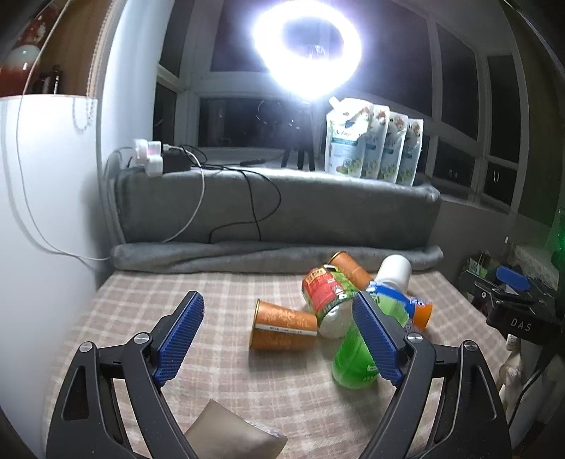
Tell me the distance from the viewpoint to pixel (x=331, y=225). Tell me briefly.
Answer:
Roughly 46.5 cm.
Is pixel (x=247, y=300) in front of pixel (x=178, y=388), as seen from the camera?
Answer:
no
Work out how far pixel (x=342, y=337) is from the camera's viewpoint. Tell me briefly.
Answer:
Maybe 29.9 cm.
Range to pixel (x=188, y=125)? Tell me briefly.
Answer:
About 95.7 cm.
Can you tell how far pixel (x=182, y=180) is from the camera? Tell me briefly.
Answer:
39.1 cm, roughly.
distance pixel (x=188, y=125) and pixel (x=247, y=300)
Tell me briefly.
Answer:
Approximately 99.3 cm.
Pixel (x=171, y=273) is less than 71 cm from camera, true?
Answer:
yes
